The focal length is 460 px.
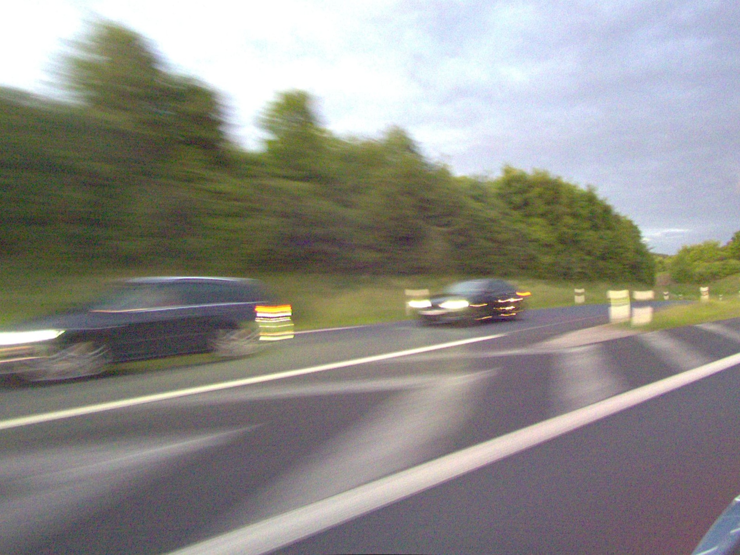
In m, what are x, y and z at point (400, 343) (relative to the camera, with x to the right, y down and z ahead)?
(0.68, 1.39, 10.08)

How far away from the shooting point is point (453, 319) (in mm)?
13457

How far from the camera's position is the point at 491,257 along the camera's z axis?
1245 inches

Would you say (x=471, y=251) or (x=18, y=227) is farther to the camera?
(x=471, y=251)

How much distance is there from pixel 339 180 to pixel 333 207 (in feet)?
9.17

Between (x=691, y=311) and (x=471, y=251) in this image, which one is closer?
(x=691, y=311)

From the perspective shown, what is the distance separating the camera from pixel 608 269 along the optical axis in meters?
50.6

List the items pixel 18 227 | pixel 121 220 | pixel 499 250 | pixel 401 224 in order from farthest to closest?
pixel 499 250, pixel 401 224, pixel 121 220, pixel 18 227

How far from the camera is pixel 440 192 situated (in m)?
27.6

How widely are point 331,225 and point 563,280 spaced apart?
25.8 metres

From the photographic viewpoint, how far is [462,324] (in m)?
14.2

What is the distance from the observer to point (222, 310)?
8141mm

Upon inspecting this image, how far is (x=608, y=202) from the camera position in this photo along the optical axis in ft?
177

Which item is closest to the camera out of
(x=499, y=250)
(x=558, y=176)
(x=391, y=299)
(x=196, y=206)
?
(x=196, y=206)

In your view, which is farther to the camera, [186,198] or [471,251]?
[471,251]

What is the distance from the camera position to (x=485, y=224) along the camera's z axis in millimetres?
32955

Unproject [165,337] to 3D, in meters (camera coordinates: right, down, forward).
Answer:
(-3.24, 0.91, 7.39)

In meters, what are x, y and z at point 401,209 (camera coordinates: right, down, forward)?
(1.74, -3.60, 25.07)

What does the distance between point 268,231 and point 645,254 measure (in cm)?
6080

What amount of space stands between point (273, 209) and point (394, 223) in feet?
24.7

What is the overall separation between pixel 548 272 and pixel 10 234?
115ft

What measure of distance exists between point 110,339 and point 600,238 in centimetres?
4730

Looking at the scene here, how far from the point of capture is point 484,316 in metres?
14.1
